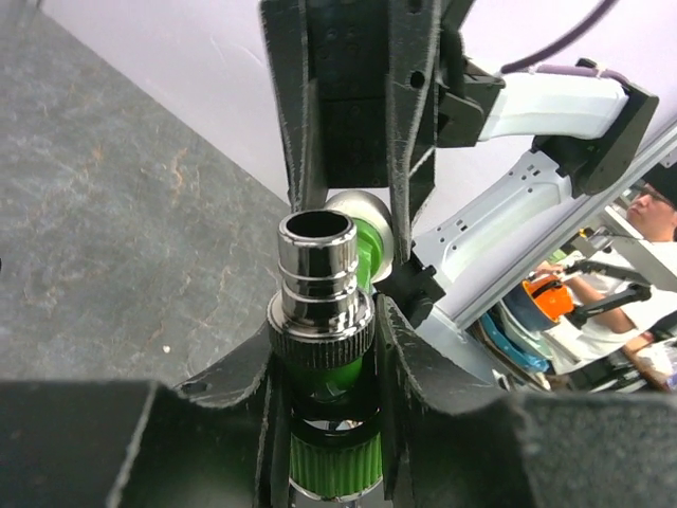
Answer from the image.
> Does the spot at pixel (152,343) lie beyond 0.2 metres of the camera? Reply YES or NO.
YES
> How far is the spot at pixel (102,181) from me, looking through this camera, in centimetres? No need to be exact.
It's roughly 47 centimetres from the lens.
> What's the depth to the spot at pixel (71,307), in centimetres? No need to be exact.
It's 33 centimetres away.
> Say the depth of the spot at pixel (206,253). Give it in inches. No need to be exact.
Roughly 20 inches from the viewpoint.
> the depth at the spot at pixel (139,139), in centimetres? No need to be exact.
The camera is 60 centimetres from the spot at pixel (139,139).
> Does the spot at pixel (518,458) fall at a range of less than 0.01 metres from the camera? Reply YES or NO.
NO
